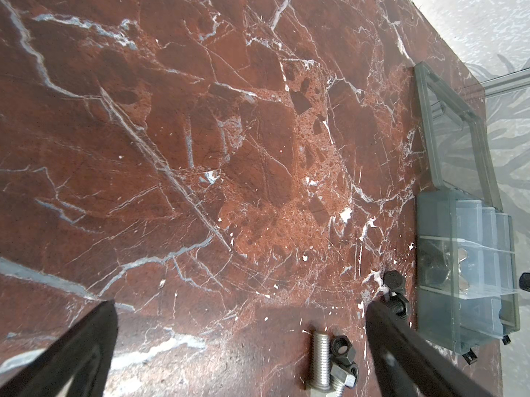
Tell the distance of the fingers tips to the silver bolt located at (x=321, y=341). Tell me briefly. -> The silver bolt located at (x=321, y=341) is 18 centimeters away.
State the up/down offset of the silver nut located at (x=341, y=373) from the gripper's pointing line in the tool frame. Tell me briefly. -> I'd say 17 centimeters down.
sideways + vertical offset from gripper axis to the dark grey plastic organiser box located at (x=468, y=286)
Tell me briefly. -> Move the gripper 32 centimeters right and 20 centimeters down.
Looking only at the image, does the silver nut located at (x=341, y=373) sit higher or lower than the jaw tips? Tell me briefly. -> The silver nut located at (x=341, y=373) is lower in the image.
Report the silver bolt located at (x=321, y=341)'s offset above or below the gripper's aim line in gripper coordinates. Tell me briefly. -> Move the gripper 14 centimeters down.
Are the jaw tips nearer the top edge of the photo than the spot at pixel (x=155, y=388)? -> Yes.
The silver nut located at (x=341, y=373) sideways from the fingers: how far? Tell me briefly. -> 9 centimeters right or so.
